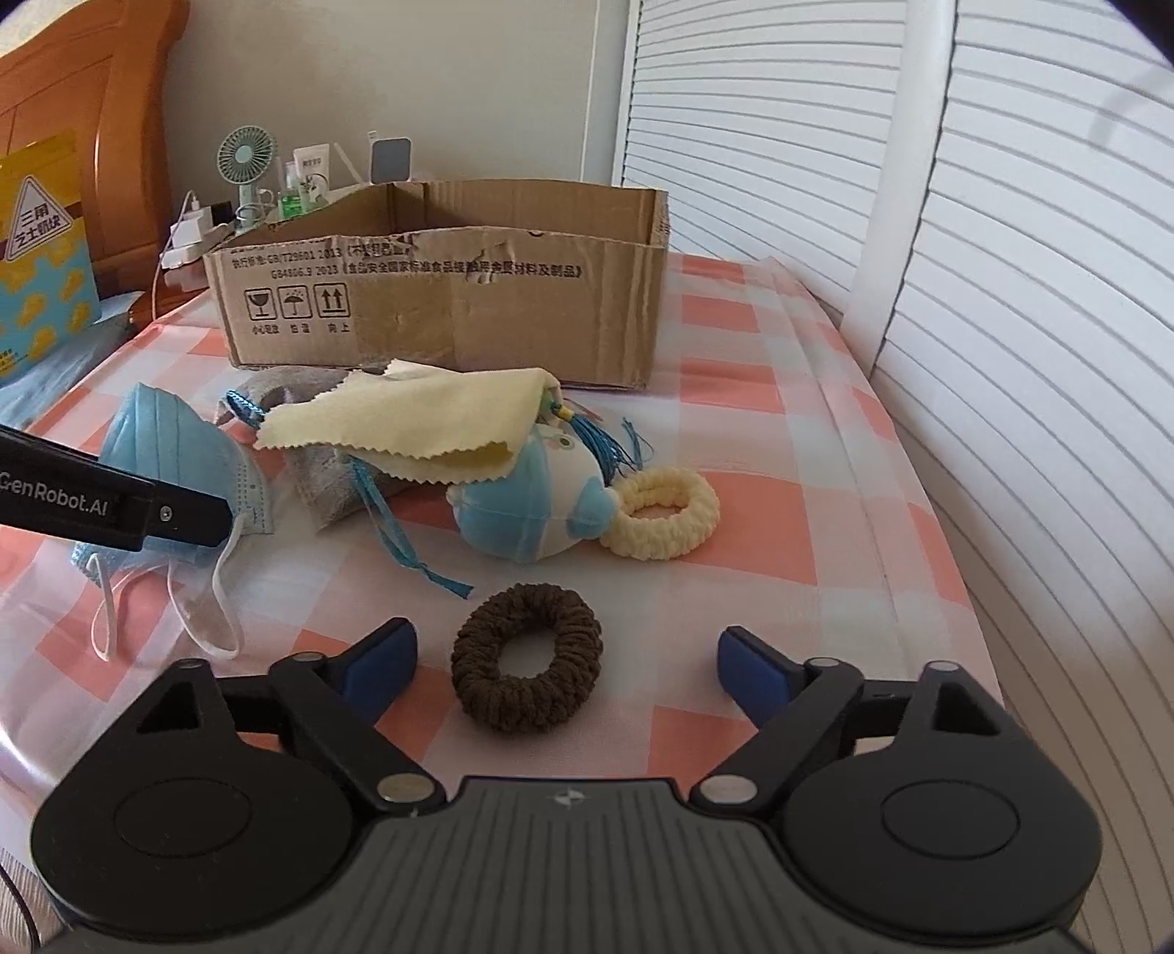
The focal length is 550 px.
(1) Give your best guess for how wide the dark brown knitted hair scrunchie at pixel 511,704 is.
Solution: 4.0 centimetres
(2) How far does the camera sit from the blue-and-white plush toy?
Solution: 15.8 centimetres
